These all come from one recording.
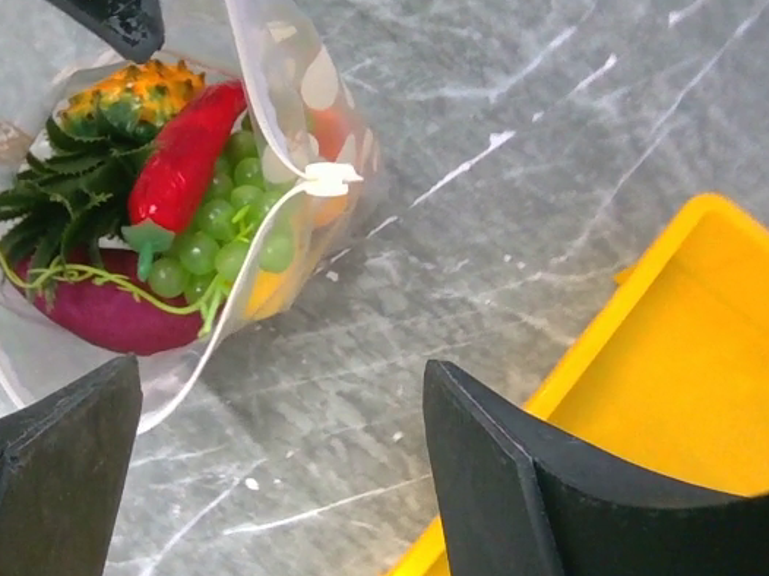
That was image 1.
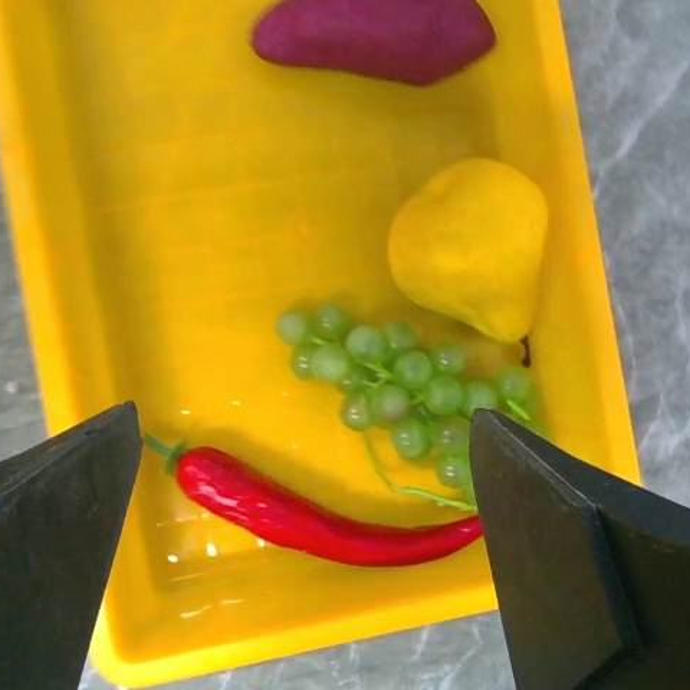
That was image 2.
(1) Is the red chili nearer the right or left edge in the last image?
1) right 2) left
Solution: 2) left
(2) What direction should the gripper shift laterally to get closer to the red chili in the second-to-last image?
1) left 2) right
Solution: 1) left
